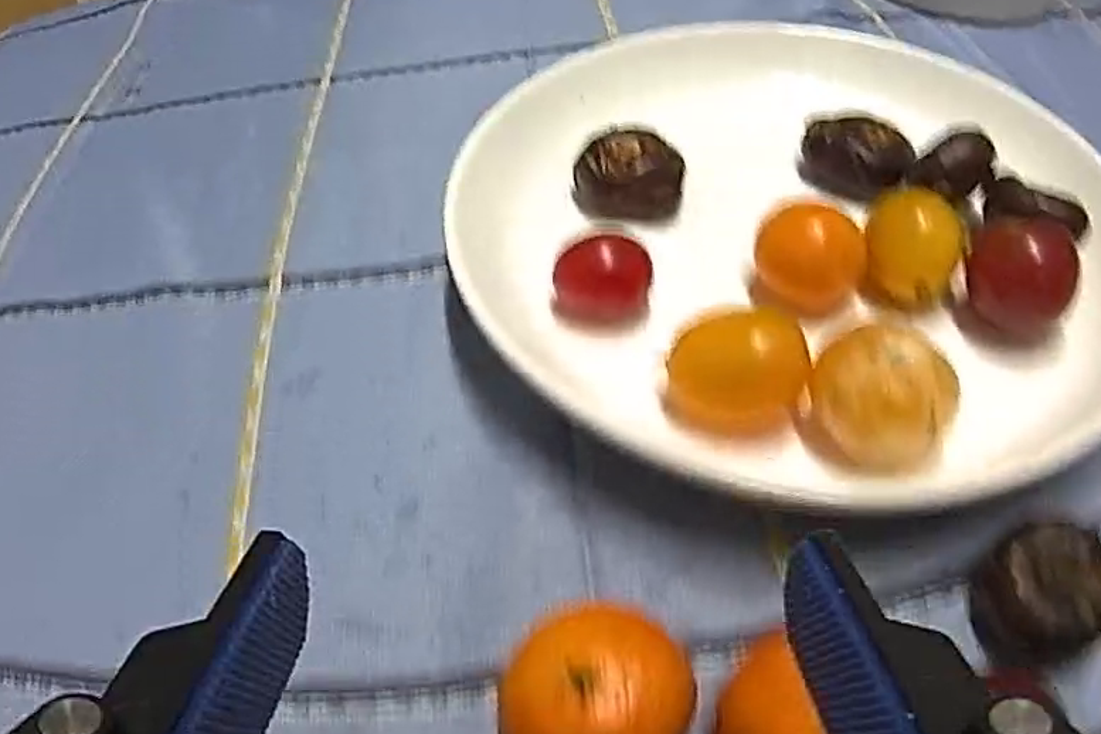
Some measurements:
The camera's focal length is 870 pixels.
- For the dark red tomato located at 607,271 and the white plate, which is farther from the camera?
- The white plate.
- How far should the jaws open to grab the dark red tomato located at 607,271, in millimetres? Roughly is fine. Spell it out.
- Thirty millimetres.
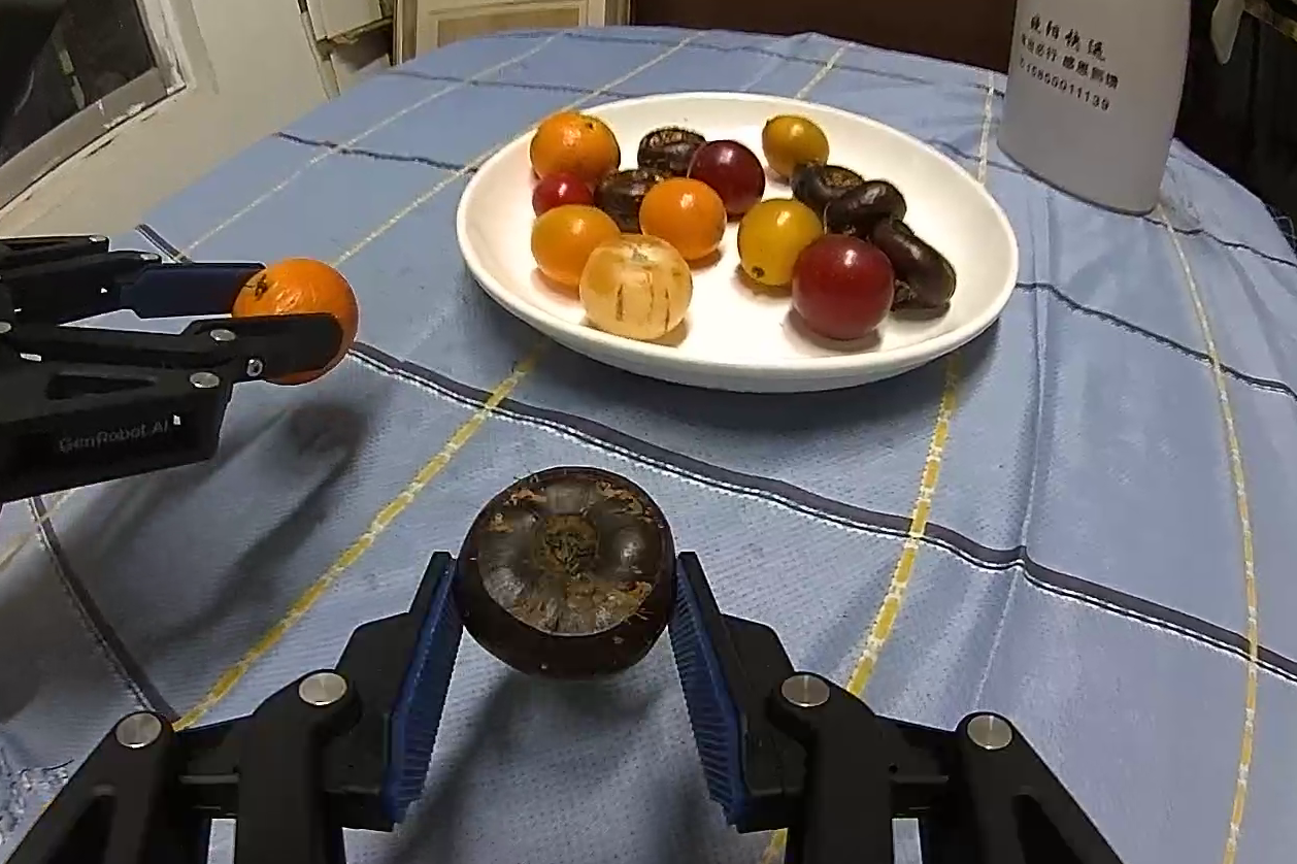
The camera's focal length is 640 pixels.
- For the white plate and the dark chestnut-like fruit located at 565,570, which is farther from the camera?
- The white plate.
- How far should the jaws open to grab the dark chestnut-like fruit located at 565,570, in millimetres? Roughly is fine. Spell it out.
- Thirty-nine millimetres.
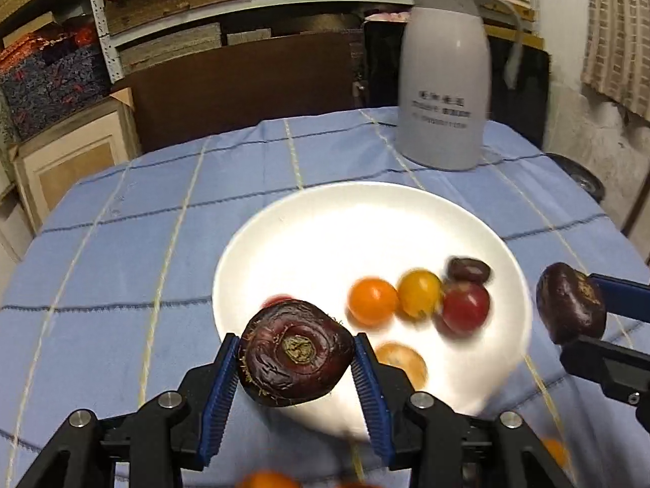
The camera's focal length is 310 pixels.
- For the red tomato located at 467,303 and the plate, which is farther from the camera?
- The plate.
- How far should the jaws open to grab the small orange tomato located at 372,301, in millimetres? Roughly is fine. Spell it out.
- Thirty-six millimetres.
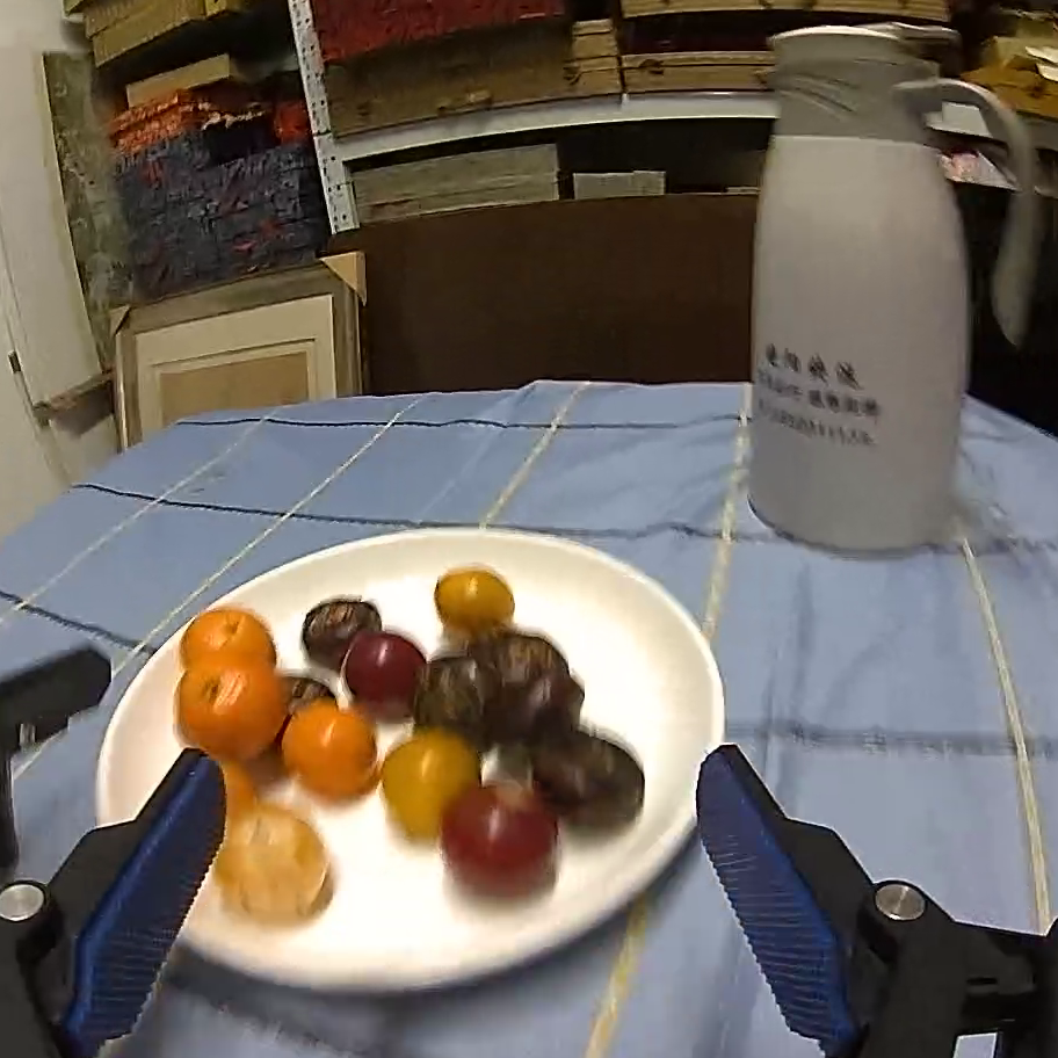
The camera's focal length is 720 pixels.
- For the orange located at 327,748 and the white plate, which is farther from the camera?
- The orange.
